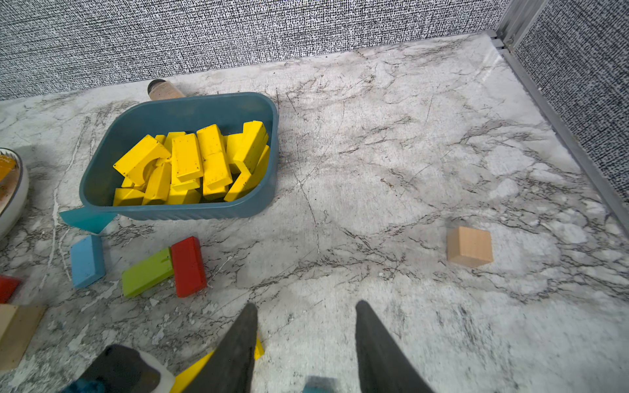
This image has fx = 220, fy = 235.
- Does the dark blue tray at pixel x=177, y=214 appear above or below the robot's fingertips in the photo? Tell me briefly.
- In the photo, the dark blue tray at pixel x=177, y=214 is above the robot's fingertips.
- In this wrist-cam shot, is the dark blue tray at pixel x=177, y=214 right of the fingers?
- No.
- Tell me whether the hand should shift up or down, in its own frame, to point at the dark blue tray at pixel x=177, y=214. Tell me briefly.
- Move the gripper down.
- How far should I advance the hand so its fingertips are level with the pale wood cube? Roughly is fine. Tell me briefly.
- Something like 5 inches.
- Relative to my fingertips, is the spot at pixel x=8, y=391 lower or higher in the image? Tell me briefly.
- In the image, the spot at pixel x=8, y=391 appears lower than the fingertips.
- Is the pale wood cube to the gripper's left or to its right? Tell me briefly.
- Pretty sure it's right.
